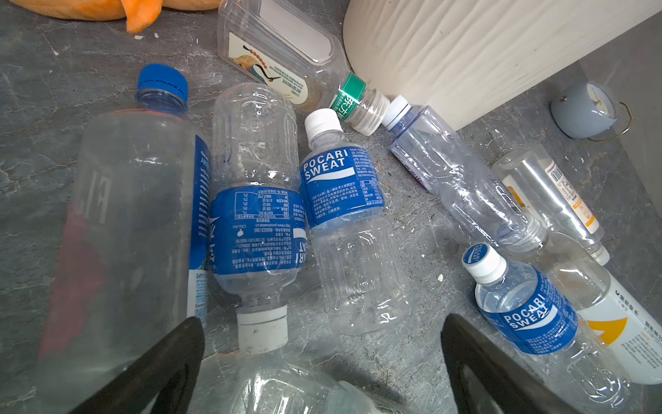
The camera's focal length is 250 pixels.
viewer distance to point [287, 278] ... 6 inches
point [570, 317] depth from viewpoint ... 9 inches
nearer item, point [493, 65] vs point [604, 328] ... point [493, 65]
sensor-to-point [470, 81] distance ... 9 inches
